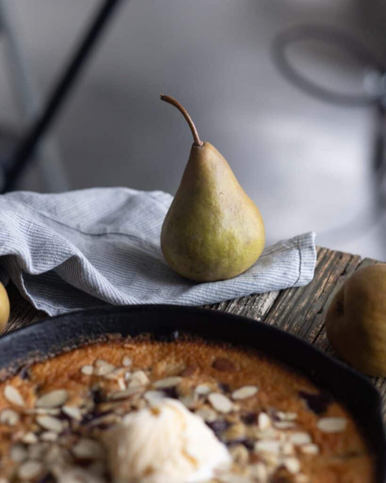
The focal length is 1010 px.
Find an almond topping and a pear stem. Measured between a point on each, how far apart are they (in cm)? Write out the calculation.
Almond topping: pixel (53, 399), depth ≈ 55.4 cm
Pear stem: pixel (185, 115), depth ≈ 65.3 cm
Offset across the image ≈ 18.2 cm
Depth offset = 65.3 - 55.4 = 9.9 cm
Straight-line distance = sqrt(offset across the image^2 + depth offset^2) = sqrt(18.2^2 + 9.9^2) = 20.7 cm
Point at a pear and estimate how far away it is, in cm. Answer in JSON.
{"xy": [209, 218], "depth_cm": 67.5}
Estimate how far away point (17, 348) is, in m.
0.571
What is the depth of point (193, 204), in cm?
67.7
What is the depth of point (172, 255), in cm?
68.6
